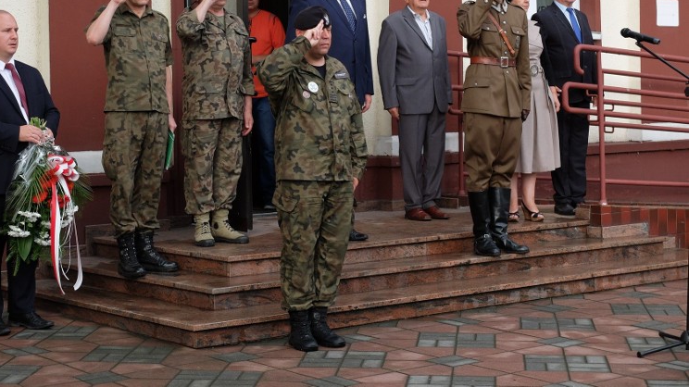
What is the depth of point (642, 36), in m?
6.439
